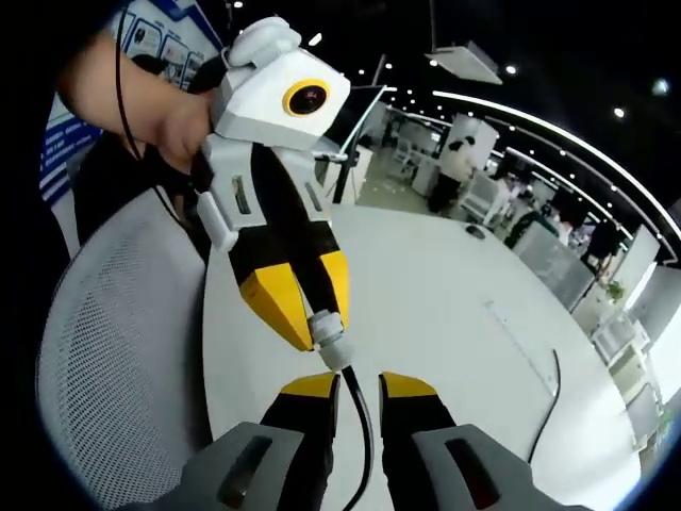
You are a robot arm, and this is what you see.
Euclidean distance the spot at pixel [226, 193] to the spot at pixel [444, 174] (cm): 369.0
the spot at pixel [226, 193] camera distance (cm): 10.0
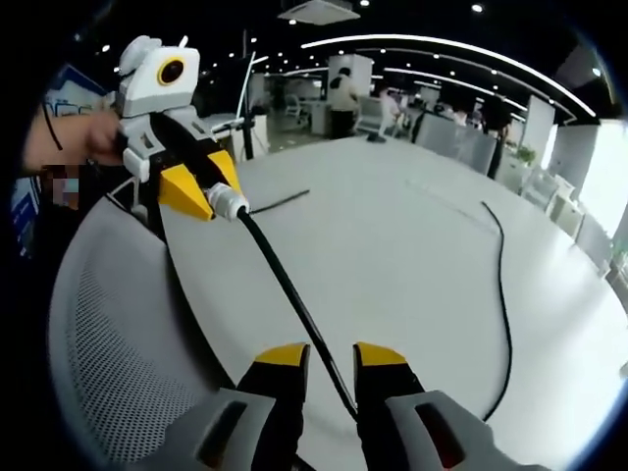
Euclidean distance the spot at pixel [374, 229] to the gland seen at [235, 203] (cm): 29.5
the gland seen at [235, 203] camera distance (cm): 11.6
